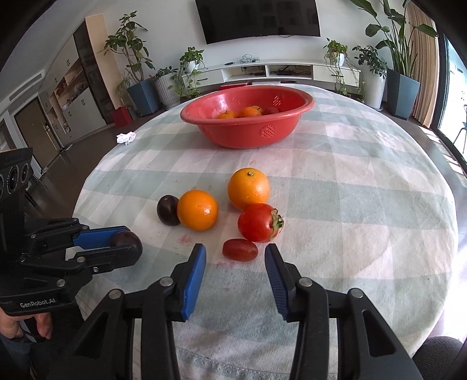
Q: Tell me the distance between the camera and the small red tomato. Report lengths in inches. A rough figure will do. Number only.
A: 5
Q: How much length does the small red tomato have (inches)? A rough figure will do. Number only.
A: 1
